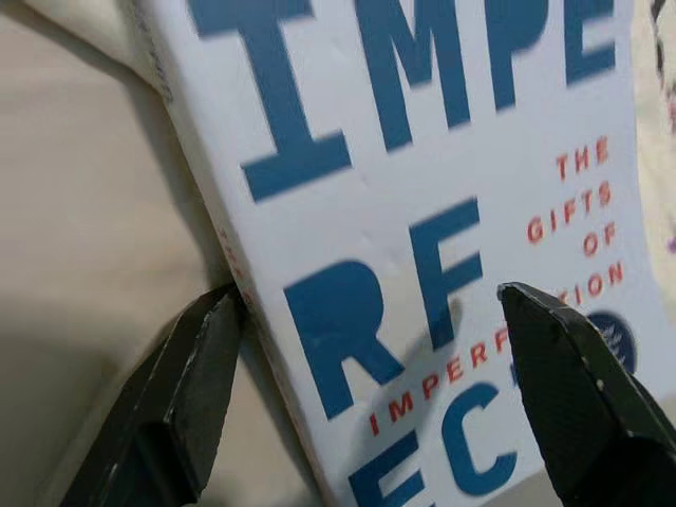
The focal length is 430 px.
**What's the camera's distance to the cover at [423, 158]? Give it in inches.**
approx. 4 in

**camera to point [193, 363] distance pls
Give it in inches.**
approx. 3 in

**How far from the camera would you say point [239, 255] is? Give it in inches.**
approx. 3 in

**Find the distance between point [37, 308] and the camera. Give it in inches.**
approx. 3 in

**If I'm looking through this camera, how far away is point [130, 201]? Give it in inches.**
approx. 4 in

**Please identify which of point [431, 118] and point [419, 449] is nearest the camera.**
point [431, 118]

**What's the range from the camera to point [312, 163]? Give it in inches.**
approx. 3 in

